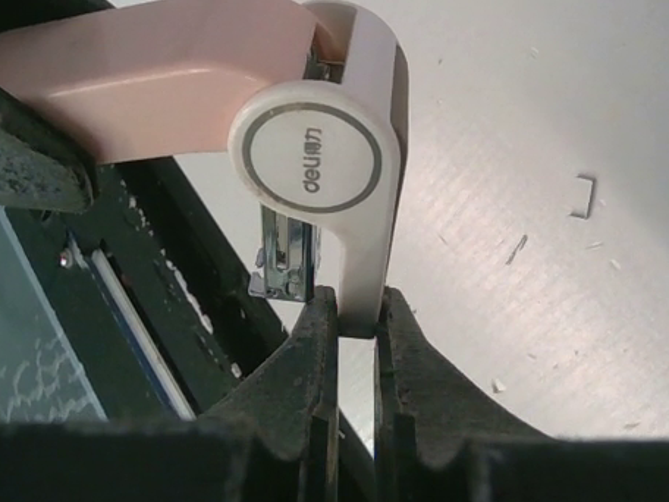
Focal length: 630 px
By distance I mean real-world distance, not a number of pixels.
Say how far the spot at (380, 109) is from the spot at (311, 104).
0.010 m

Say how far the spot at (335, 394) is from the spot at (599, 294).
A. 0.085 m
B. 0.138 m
B

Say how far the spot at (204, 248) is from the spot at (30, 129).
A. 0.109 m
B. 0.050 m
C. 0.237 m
C

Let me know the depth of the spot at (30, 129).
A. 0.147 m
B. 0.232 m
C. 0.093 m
C

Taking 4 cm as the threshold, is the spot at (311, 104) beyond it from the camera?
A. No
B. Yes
B

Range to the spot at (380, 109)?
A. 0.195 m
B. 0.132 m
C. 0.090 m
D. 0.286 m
C

